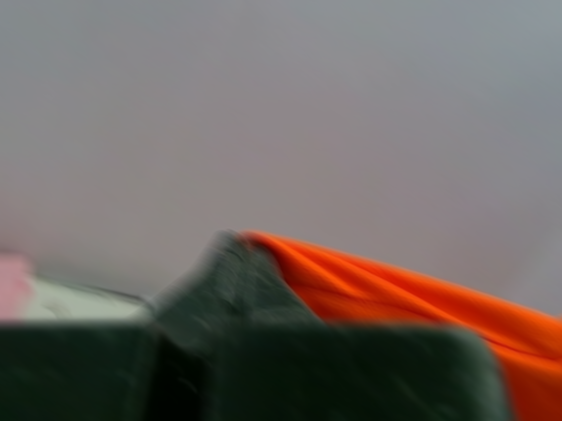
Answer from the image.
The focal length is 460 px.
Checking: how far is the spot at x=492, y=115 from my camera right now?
The spot at x=492, y=115 sits about 32.8 inches away.
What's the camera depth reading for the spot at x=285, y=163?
I'd estimate 31.2 inches.
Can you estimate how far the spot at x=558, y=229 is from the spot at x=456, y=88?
About 17.8 inches apart.
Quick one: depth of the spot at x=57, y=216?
Approximately 29.2 inches.
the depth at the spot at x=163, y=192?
30.2 inches from the camera.
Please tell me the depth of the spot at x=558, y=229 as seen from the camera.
Close to 39.9 inches.
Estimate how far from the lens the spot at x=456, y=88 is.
That's 31.1 inches.
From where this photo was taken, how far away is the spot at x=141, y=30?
That's 24.8 inches.
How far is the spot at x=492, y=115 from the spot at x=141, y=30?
The distance is about 24.5 inches.
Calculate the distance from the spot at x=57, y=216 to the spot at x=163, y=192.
approx 7.1 inches
